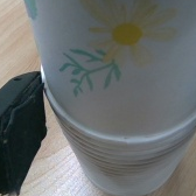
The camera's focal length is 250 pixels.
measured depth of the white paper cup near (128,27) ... 5.0 cm
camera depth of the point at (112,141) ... 7.6 cm
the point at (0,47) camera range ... 25.0 cm
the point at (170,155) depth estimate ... 9.4 cm
